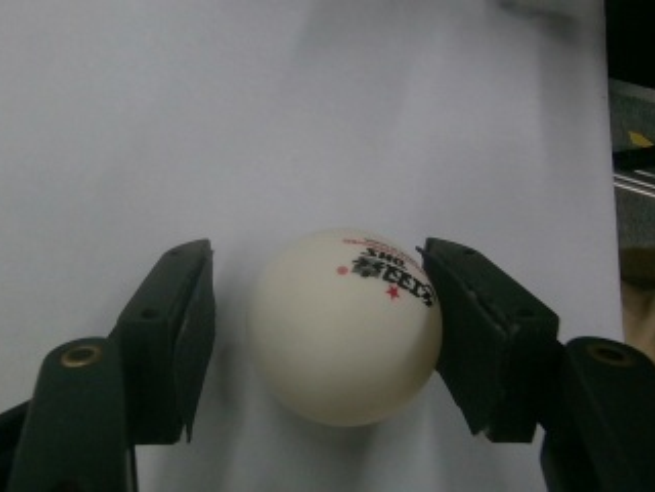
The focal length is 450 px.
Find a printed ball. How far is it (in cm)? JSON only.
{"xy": [342, 326], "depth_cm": 7.1}
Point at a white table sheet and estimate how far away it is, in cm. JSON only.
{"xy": [44, 144], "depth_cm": 14.0}
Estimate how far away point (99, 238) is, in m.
0.124
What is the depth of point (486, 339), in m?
0.069
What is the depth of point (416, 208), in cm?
14.3
